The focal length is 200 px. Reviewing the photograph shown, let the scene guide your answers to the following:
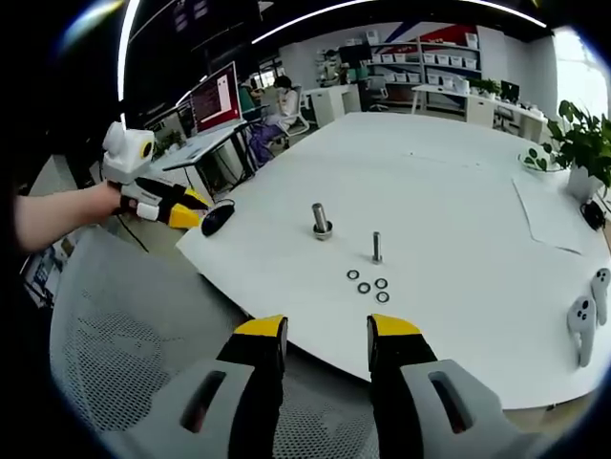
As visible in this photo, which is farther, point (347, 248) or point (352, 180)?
point (352, 180)

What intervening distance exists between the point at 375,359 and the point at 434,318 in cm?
20.3

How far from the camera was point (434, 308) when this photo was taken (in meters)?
0.23

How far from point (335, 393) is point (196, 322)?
0.887ft

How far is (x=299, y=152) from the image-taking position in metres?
0.73

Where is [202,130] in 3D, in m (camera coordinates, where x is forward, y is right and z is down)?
(0.733, -0.531, -0.449)

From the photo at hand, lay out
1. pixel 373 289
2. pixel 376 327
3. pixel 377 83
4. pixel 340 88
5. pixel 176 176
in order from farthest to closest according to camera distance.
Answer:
pixel 377 83, pixel 340 88, pixel 176 176, pixel 373 289, pixel 376 327

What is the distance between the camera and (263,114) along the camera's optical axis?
2.40m

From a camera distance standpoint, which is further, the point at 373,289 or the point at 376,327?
the point at 373,289

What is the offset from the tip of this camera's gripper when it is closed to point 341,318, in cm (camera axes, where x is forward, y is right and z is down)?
(12.5, 1.9, 6.6)

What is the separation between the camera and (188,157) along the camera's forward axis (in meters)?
0.55

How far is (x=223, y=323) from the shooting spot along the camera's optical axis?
286mm

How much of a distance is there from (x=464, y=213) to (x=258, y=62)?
20.230ft

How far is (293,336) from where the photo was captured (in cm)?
24.8

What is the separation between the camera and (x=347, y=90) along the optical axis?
3.39 m

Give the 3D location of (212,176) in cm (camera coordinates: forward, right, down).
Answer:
(240.6, -144.6, -70.9)

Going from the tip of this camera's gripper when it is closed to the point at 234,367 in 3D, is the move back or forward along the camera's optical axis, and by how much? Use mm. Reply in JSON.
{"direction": "back", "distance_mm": 71}

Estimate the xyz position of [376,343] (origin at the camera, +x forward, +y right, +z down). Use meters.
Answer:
(0.079, 0.026, 0.052)

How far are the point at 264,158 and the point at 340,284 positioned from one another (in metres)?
2.17

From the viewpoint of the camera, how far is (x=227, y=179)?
8.079 feet

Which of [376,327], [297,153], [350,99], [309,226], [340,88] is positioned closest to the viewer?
[376,327]

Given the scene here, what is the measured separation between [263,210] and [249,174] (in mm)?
257

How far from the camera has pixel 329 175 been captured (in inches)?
21.42

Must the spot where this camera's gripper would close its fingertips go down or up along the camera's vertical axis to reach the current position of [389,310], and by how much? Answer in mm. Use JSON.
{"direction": "down", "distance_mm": 55}

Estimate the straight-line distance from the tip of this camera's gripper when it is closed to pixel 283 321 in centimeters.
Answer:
4.4

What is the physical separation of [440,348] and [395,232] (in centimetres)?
21.2

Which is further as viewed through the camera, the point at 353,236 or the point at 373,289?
the point at 353,236
